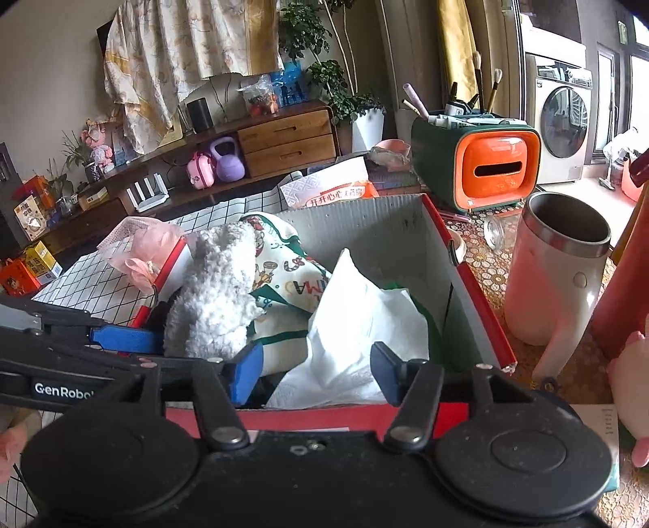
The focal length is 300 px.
Depth reading at the spot at pixel (252, 126)? A rough figure will do. Tell me briefly. -> Its depth is about 145 cm.
Report the depth value at the spot at pixel (106, 63). A rough figure will do. Tell me briefly. -> Looks like 112 cm.
Is the spot at pixel (474, 266) more distant from the camera than 20 cm? (Y/N) -> Y.
The spot at pixel (448, 259) is less than 50 cm from camera, true? (Y/N) -> Y.
